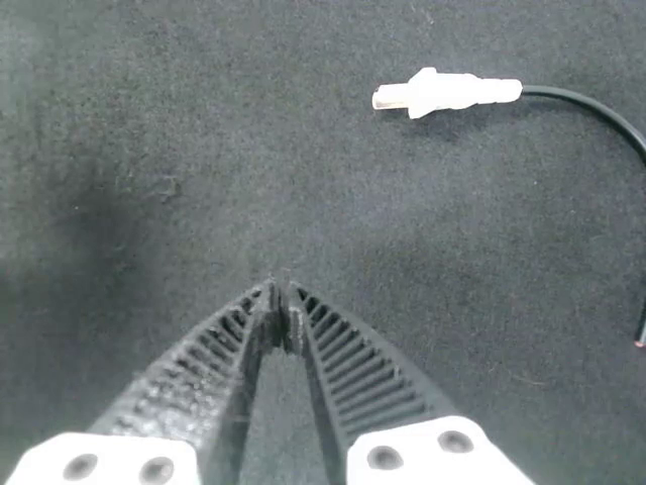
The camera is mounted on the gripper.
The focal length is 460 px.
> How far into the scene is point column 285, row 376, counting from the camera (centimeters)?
16.1
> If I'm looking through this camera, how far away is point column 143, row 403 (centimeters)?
8.6
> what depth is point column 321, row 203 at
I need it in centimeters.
17.2
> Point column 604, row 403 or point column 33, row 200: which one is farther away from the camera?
point column 33, row 200
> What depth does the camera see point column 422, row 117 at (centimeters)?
17.6
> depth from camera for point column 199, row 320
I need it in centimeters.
16.7
